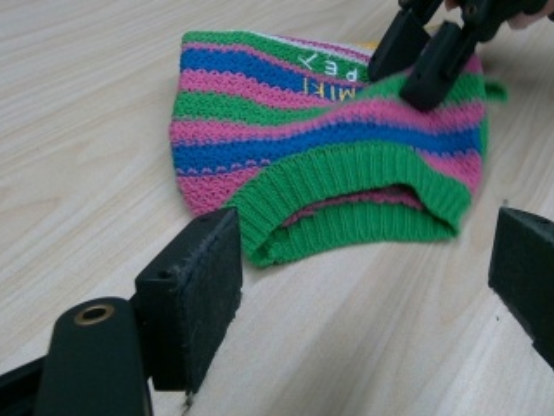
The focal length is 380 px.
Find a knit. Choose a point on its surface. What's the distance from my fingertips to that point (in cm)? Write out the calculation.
Where the fingertips would meet: pixel (366, 233), depth ~ 11.4 cm
Knit: pixel (340, 169), depth ~ 16.9 cm
Ahead = object depth - fingertip depth = 16.9 - 11.4 = 5.5 cm
Right of the fingertips ~ -0.7 cm
Down from the fingertips ~ -2.5 cm
Distance = sqrt(ahead**2 + right**2 + down**2) = sqrt(5.5**2 + (-0.7)**2 + (-2.5)**2) = 6.1 cm
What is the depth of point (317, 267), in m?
0.163
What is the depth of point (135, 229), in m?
0.163
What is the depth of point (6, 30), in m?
0.237
